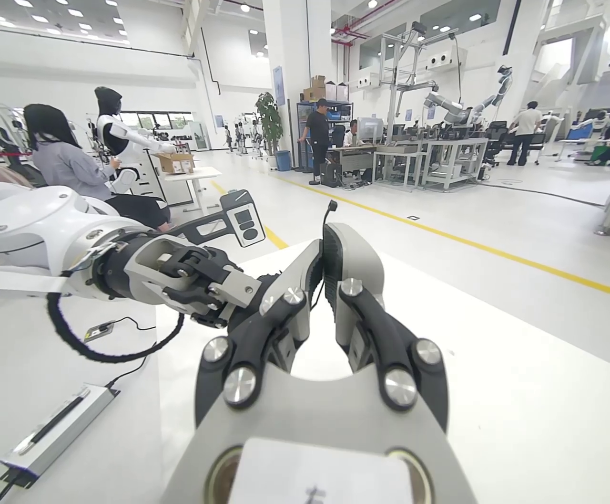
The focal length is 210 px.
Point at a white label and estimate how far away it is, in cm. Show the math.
Location: (274, 471)
Endpoints: (237, 471), (408, 471)
Size in the image = 408 - 237 = 171 px
Actual size ≈ 3.5 cm
Depth = focal length · actual size / size in the image = 210 · 3.5 / 171 = 4.3 cm
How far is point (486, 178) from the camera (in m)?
4.009
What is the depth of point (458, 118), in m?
3.269
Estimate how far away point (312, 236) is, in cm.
226.7
